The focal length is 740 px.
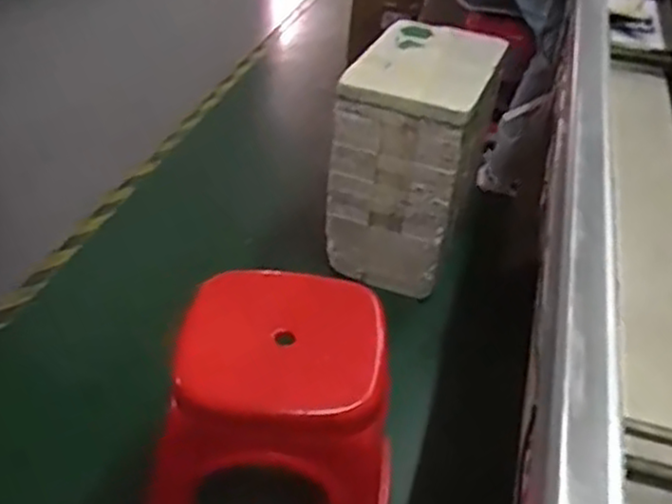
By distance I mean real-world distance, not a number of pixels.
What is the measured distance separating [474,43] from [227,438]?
116.9cm

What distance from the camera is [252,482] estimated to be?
121.2cm

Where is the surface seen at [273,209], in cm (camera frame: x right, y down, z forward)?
(-18.3, -12.5, 216.9)

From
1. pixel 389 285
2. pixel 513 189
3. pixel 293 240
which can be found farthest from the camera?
pixel 293 240

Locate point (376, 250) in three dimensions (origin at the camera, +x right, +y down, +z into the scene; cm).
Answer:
(9.2, -0.4, 170.1)

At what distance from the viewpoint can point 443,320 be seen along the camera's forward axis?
5.385ft

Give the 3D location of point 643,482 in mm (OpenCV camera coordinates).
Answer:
(241, 181, 583)

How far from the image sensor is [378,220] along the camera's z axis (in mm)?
1633

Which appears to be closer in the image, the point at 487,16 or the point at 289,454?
the point at 289,454

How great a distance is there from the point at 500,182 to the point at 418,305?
0.48 metres

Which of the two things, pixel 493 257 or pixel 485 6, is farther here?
pixel 485 6

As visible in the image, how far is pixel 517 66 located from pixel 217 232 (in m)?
0.94

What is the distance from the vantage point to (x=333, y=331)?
100.9 cm

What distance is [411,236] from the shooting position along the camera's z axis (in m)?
1.64

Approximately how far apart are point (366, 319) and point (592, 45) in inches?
19.78

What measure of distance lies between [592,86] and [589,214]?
0.32 meters

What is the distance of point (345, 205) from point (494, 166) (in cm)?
54.9

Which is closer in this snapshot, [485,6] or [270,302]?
[270,302]

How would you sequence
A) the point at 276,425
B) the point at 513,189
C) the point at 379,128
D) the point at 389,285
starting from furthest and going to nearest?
the point at 513,189 > the point at 389,285 > the point at 379,128 > the point at 276,425

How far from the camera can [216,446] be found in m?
0.97

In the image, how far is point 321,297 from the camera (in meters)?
1.04

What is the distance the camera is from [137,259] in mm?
2013

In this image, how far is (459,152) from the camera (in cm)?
150.7
